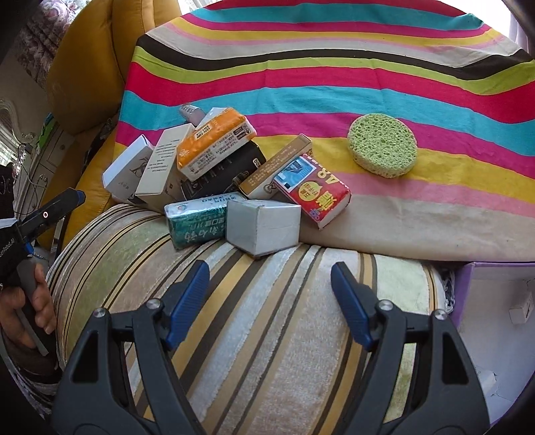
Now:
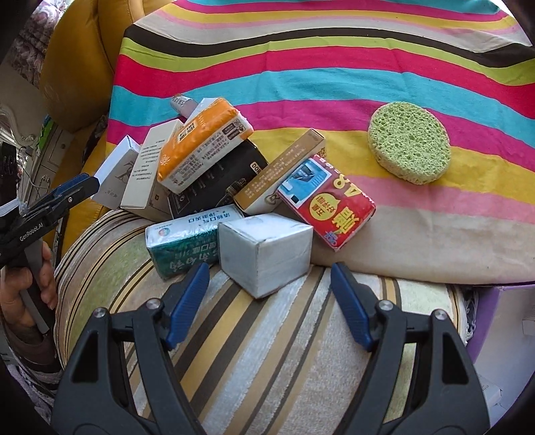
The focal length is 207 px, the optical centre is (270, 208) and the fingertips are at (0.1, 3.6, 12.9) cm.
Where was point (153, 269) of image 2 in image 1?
[166, 243]
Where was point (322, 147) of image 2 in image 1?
[309, 148]
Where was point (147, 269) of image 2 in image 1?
[159, 244]
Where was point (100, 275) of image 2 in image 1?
[110, 253]
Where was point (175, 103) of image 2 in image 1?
[184, 111]
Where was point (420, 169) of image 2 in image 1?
[389, 165]
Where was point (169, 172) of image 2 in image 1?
[188, 162]
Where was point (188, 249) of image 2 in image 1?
[201, 221]
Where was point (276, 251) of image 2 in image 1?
[273, 218]
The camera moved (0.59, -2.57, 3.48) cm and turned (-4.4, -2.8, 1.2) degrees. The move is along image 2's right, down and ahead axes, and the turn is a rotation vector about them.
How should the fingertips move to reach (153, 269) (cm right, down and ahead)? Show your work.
Match in image 1: (166, 243)
Lens distortion: too large to triangulate
Depth by eye ≈ 13.3 cm
Right of the camera ≈ -8.9 cm
Down from the camera ≈ 4.6 cm
Offset = (right, down, depth) - fingertips = (-8.9, 4.6, 13.3) - (0.1, 3.6, 12.9) = (-9.0, 1.0, 0.4) cm
Would closing now pinch that exact spot? no
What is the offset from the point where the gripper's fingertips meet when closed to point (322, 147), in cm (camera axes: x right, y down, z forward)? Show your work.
Match in image 1: (309, 148)
Lens distortion: small
Without the rotation = (309, 148) rotated by (4.4, 2.8, -1.2) degrees = (319, 129)
Shift in y = 129 - 147 = -18 px
Pixels from centre = 129 - 208 = -79 px
Depth = (focal length × move down - pixels from centre × move ahead) / shift = (207 × (-2.57) - (-79) × 3.48) / (-18) = (-531.99 - (-274.92)) / (-18) = -257.07 / (-18) = 14.3 cm
Right of the camera ≈ 3.8 cm
Down from the camera ≈ -4.5 cm
Offset = (right, down, depth) - fingertips = (3.8, -4.5, 14.3) - (0.1, 3.6, 12.9) = (3.7, -8.1, 1.4) cm
Would closing now pinch that exact spot? no
